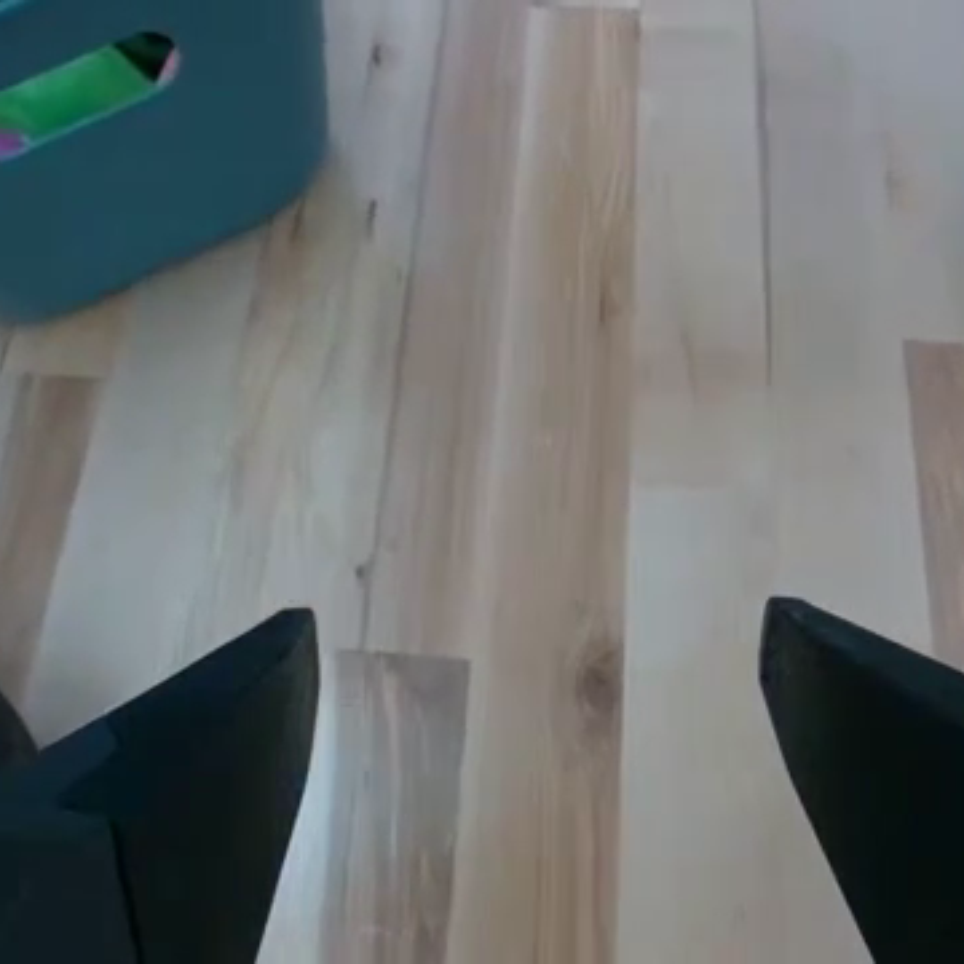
delta to the teal bin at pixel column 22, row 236 (gripper frame) (cm; positive means right and up and forward): [-13.9, 3.9, 16.8]
